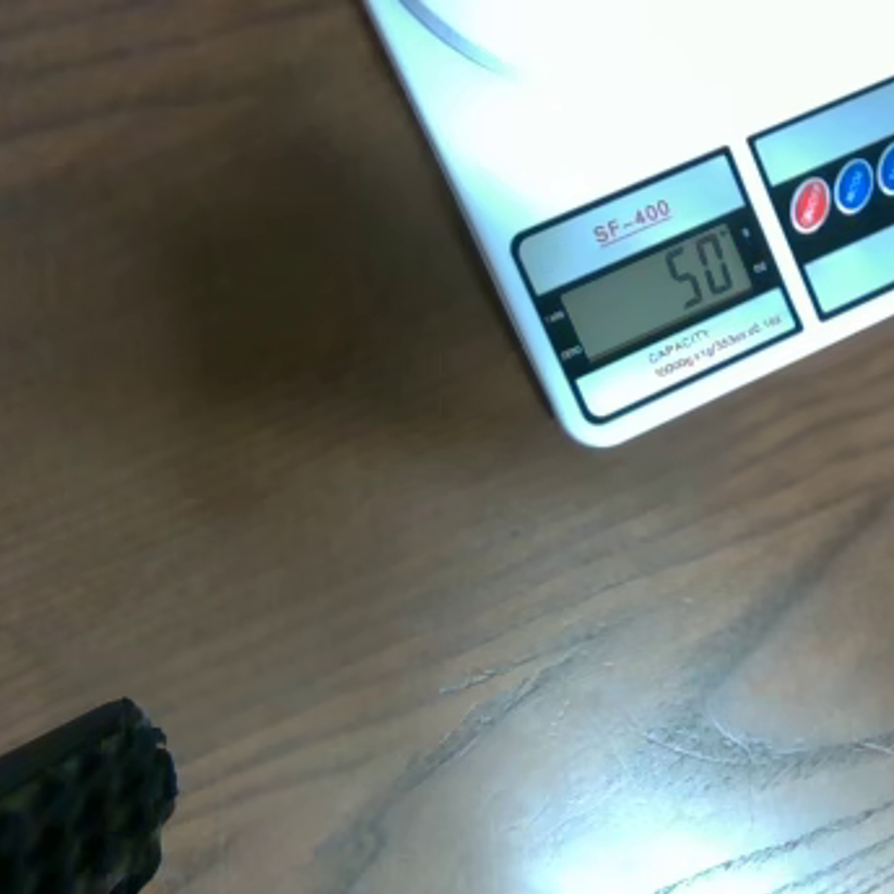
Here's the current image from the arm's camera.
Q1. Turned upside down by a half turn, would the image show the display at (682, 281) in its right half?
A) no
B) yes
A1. A

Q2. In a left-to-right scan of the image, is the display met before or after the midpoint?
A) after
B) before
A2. A

